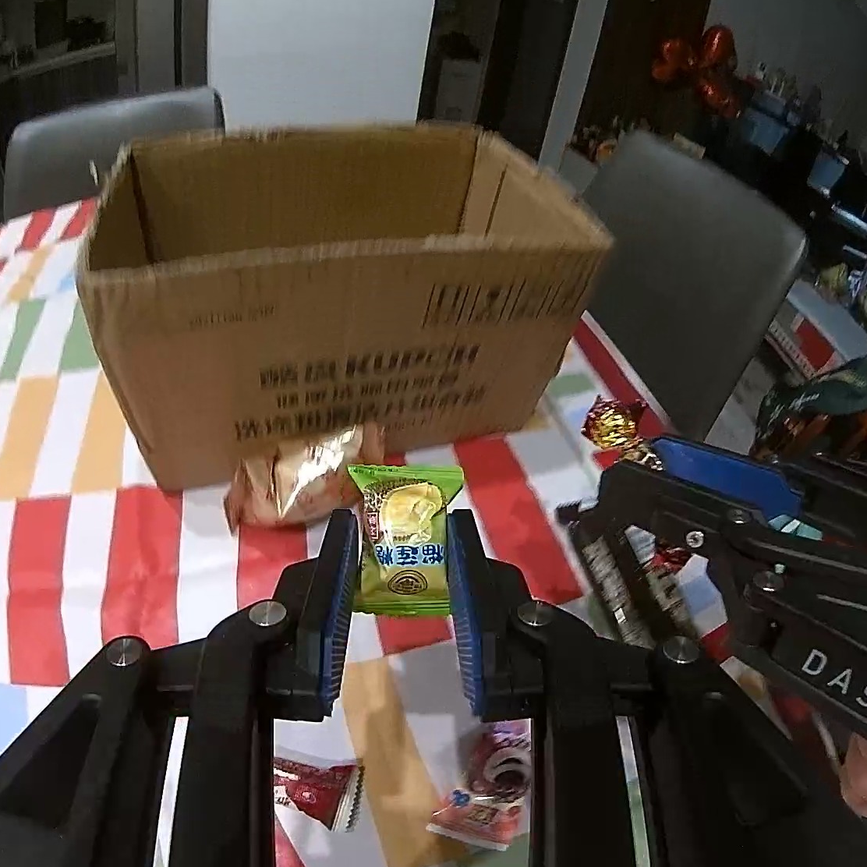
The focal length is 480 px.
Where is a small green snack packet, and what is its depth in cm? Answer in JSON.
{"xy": [404, 500], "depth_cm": 11.7}
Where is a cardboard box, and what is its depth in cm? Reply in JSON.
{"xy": [270, 288], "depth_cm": 16.5}
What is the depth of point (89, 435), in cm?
26.6
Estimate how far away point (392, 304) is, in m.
0.19
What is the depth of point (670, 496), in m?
0.12
